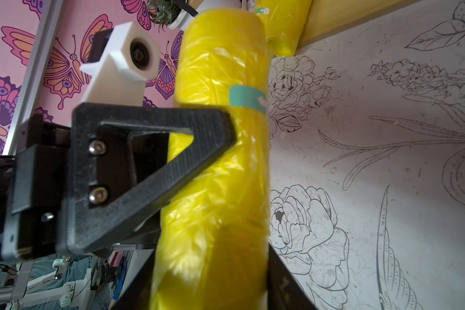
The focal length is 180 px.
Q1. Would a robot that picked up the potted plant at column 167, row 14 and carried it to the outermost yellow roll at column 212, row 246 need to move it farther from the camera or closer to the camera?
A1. Closer.

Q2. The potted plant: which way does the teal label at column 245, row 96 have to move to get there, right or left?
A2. Left.

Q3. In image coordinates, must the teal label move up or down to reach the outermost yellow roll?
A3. Down.

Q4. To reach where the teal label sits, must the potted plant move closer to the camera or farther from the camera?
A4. Closer.

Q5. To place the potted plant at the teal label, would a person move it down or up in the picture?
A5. Down.

